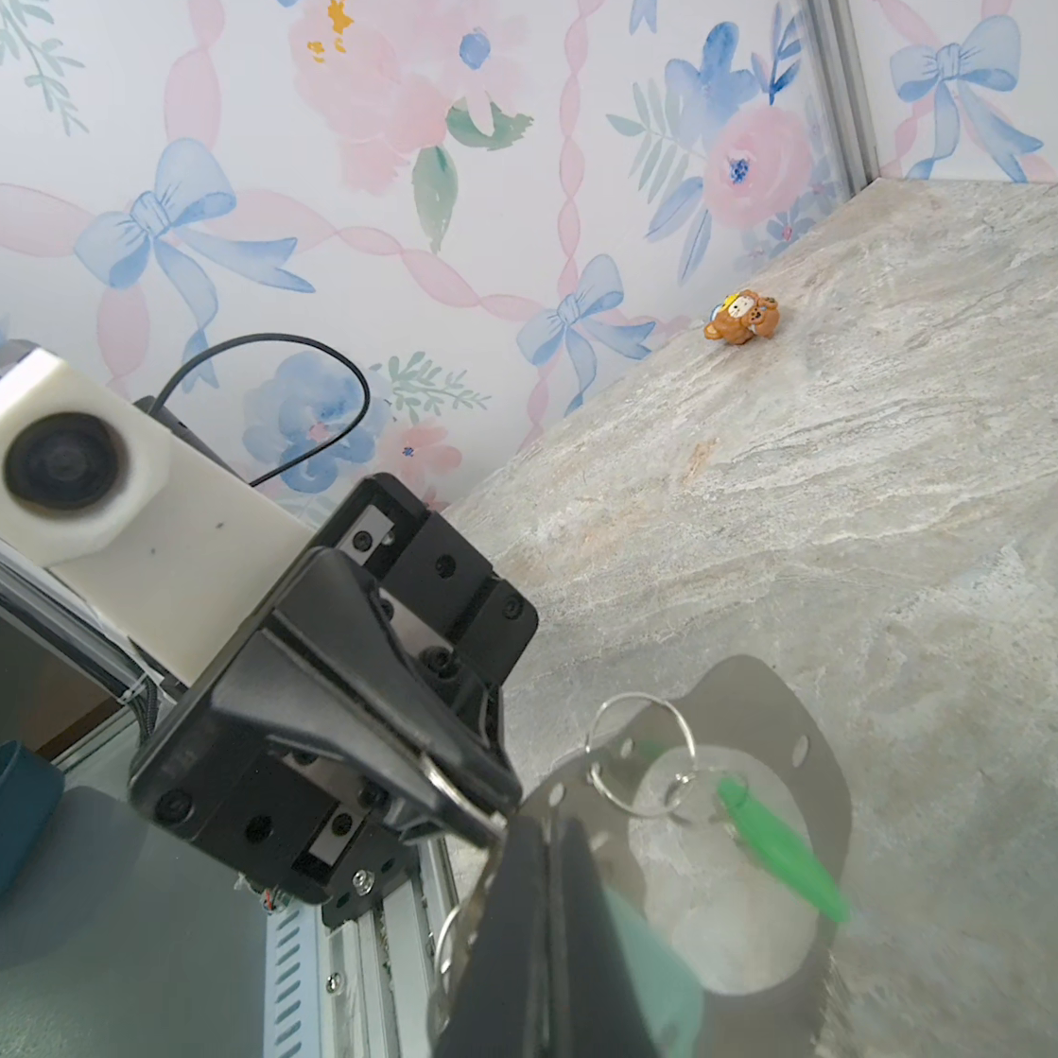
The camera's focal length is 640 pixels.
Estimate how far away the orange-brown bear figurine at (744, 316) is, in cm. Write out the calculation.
Real size ~ 7.0 cm
Edge pixels: (705, 326), (777, 308)
Size in pixels = sqrt((777 - 705)**2 + (326 - 308)**2) = 74 px
Distance = focal length * real size / size in pixels = 640 * 7.0 / 74 = 60.5 cm
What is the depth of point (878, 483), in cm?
44.5
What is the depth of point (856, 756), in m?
0.329
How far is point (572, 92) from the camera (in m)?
0.649
